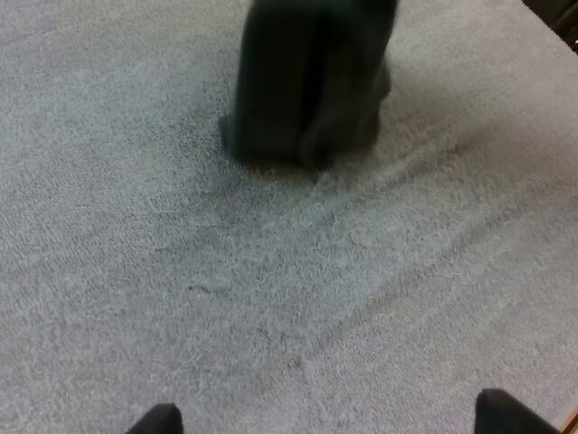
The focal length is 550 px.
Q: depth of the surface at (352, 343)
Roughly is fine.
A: 364 mm
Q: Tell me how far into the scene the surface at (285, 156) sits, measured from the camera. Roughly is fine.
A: 405 mm
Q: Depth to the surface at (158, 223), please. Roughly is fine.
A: 361 mm
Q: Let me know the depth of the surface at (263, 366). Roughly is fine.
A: 340 mm
